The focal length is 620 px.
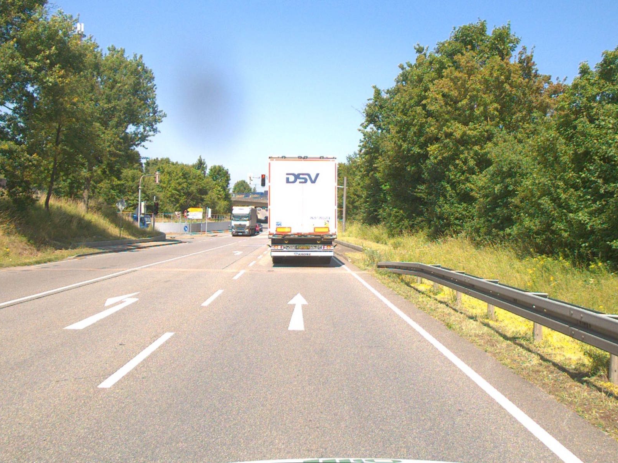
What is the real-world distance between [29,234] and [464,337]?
28539 millimetres

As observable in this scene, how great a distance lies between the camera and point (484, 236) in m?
22.9

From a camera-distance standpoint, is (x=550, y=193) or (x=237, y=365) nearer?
(x=237, y=365)

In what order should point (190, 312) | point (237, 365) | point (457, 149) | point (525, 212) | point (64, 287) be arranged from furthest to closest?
point (457, 149) > point (525, 212) > point (64, 287) > point (190, 312) > point (237, 365)

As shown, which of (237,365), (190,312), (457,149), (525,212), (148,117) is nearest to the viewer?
(237,365)

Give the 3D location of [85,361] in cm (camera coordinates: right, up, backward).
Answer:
(-243, -135, -685)

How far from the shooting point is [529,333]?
8.24 m

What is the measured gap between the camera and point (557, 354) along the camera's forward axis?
736cm

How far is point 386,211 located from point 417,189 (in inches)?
320

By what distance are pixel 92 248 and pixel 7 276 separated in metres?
15.7

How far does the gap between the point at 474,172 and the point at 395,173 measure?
1340 centimetres

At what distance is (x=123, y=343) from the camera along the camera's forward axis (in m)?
7.97

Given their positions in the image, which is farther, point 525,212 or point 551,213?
point 525,212

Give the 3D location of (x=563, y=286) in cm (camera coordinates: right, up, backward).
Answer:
(565, -115, -1375)

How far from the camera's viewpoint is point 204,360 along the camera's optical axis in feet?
23.1

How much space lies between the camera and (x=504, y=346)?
7.85 m

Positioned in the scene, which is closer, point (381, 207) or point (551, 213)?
point (551, 213)

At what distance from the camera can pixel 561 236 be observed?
1598cm

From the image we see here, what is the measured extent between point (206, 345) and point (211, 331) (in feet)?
3.16

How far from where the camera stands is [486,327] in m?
9.10

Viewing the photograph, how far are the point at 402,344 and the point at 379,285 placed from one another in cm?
814

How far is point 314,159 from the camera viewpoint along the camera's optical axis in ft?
74.8

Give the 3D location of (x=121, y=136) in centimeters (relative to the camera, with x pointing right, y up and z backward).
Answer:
(-1330, 646, -4453)
